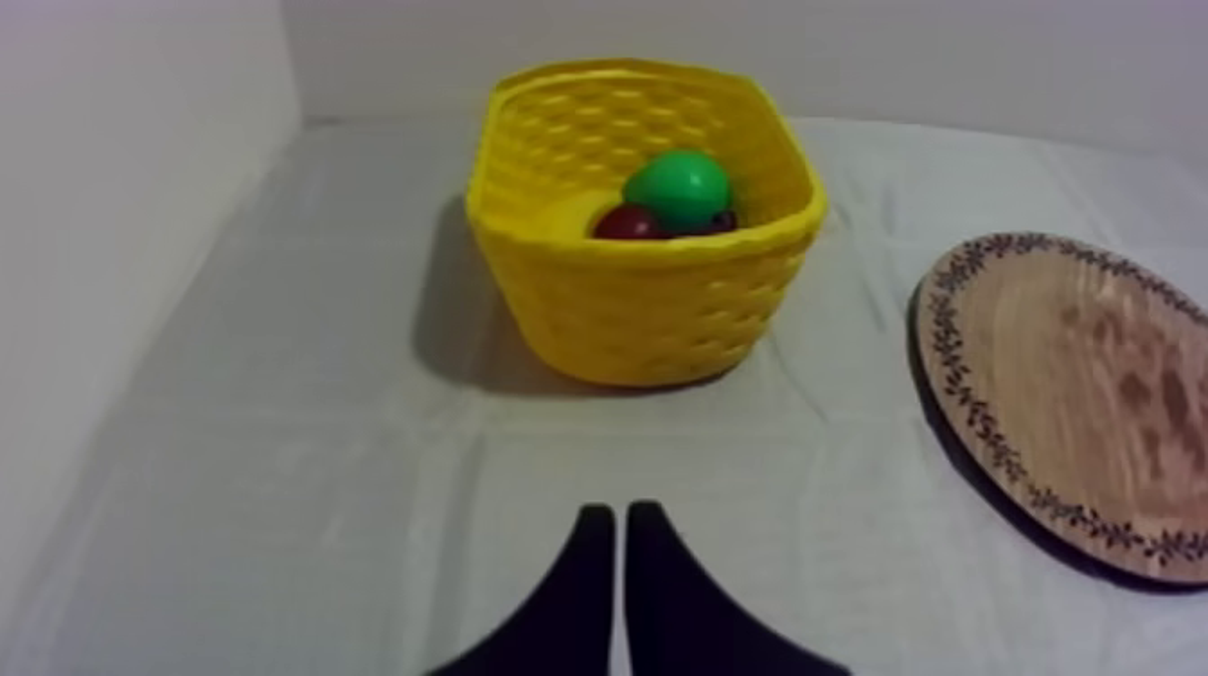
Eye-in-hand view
Looking at the picture, what's the actual width of the yellow basket?
16 cm
More than 10 cm wide: is that true of the green fruit at <676, 186>? (yes/no)
no
Can you tell how far the yellow basket is from the camera?
33 cm
